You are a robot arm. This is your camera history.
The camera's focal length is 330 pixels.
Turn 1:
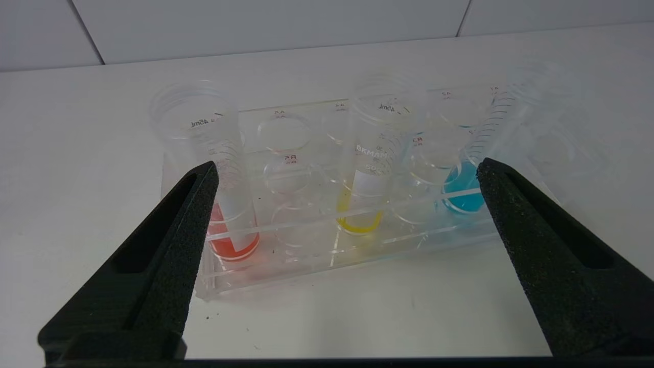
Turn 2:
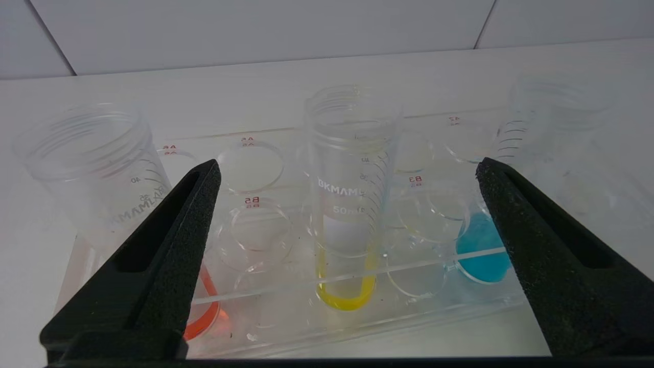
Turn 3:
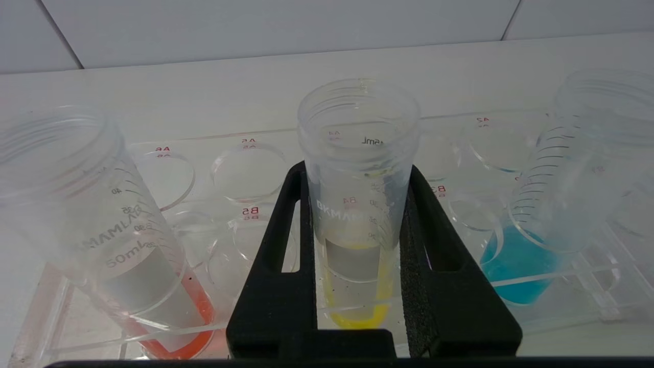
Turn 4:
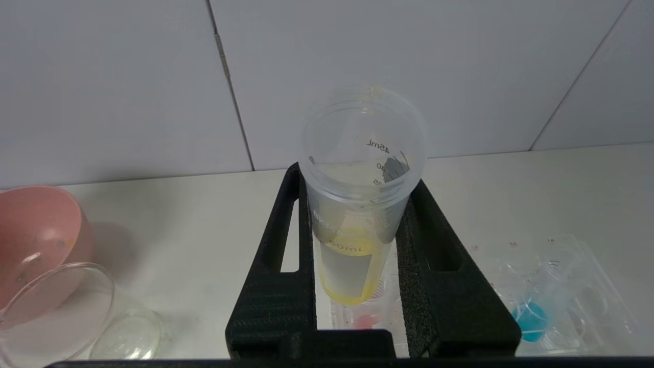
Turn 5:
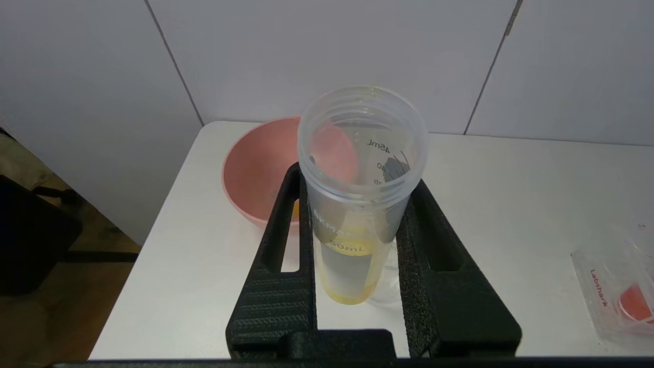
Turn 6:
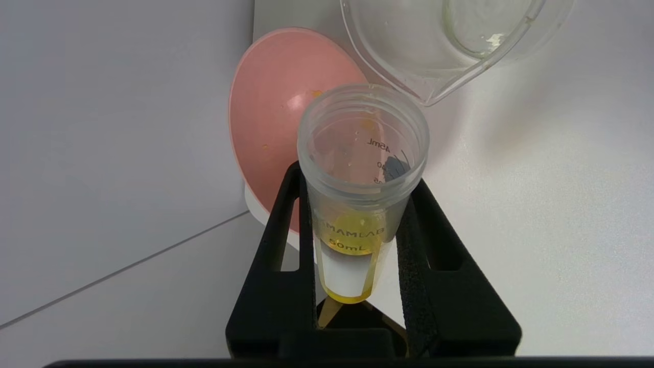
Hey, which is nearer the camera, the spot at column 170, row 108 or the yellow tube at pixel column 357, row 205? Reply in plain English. The nearer one is the yellow tube at pixel column 357, row 205.
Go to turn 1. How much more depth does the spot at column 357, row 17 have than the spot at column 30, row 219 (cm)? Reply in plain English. My estimate is 13.4cm.
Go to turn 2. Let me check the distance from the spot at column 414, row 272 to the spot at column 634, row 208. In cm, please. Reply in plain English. 17.6cm or so.
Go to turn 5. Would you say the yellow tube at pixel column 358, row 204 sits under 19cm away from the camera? yep
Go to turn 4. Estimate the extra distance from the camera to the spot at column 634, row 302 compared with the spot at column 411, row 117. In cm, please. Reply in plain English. Close to 24.0cm.
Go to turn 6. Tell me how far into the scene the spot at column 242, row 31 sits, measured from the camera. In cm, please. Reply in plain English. Estimated at 31.8cm.
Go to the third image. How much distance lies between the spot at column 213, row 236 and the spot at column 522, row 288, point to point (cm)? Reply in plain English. Around 18.3cm, point to point.
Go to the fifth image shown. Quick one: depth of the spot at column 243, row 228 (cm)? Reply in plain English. 40.5cm from the camera.
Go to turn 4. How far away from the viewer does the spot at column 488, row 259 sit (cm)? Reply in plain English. 37.4cm or so.
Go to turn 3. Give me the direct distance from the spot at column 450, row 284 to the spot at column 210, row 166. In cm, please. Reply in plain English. Around 20.8cm, point to point.
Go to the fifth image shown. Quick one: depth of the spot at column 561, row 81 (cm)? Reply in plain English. About 38.6cm from the camera.
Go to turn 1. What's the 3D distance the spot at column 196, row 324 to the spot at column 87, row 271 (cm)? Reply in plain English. 8.0cm or so.
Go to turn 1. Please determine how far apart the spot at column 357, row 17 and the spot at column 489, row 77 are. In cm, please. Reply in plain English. About 15.8cm.
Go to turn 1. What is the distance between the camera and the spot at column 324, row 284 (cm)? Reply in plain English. Close to 21.0cm.
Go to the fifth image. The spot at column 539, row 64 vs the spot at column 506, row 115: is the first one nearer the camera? yep
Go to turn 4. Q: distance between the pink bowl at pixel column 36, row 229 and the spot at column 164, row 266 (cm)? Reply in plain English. The distance is about 15.2cm.
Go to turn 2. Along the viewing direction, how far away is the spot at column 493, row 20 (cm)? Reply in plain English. Close to 32.2cm.
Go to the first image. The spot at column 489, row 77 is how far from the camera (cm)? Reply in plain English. 35.8cm or so.
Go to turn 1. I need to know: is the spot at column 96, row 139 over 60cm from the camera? nope
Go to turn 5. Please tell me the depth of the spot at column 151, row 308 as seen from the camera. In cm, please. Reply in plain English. The depth is 35.4cm.
